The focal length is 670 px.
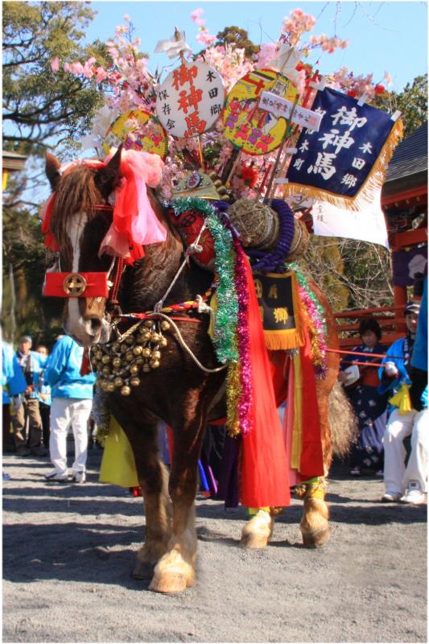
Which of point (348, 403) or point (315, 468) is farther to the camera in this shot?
point (348, 403)

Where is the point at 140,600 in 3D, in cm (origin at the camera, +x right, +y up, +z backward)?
(-37, -139, -332)

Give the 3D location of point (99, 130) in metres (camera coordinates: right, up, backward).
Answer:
(-0.75, 1.25, -4.37)

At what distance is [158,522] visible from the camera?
3.92 m

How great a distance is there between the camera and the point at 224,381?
154 inches

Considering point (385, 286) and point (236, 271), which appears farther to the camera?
point (385, 286)

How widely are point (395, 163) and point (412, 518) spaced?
6.20 meters

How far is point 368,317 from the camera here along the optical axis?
8922 mm

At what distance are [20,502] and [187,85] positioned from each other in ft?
14.9

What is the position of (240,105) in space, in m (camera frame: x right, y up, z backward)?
(0.16, 1.35, -4.16)

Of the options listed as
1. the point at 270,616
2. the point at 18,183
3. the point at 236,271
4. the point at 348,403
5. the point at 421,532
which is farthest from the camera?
the point at 18,183

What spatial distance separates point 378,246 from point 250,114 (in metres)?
8.51

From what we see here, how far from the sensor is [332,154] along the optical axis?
434cm

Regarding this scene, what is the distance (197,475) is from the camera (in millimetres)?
3760

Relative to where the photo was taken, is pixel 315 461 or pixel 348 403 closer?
pixel 315 461

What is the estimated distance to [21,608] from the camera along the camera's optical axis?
10.6 feet

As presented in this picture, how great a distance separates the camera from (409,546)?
14.8 ft

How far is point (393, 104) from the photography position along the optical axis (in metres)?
11.6

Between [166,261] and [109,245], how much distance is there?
1.67 ft

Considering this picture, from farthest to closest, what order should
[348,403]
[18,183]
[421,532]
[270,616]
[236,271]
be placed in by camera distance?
[18,183], [348,403], [421,532], [236,271], [270,616]

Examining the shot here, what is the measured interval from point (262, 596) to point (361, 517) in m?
2.43

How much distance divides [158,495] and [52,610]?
0.95 m

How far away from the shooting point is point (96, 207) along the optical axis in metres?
3.42
